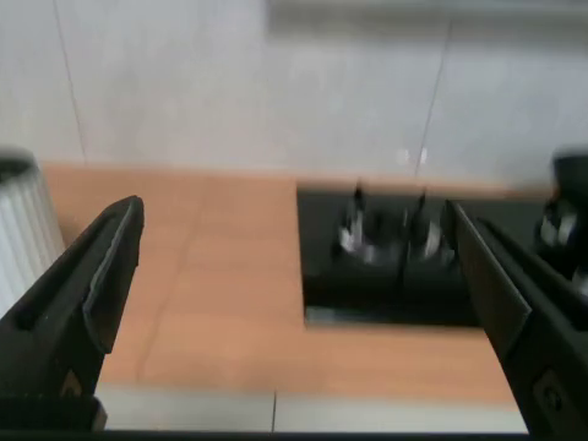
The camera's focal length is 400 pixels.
range to the spot at pixel <292, 251> (centimetres): 68
the spot at pixel <157, 18> observed depth (centimetres): 82
the spot at pixel <270, 31> to the spot at pixel <175, 114> dist (centimetres): 29
the spot at pixel <252, 206> observed depth (centimetres): 80
the spot at pixel <3, 43> observed depth (centimetres): 83
the spot at pixel <175, 114> vs the spot at pixel <207, 338> closest: spot at pixel <207, 338>
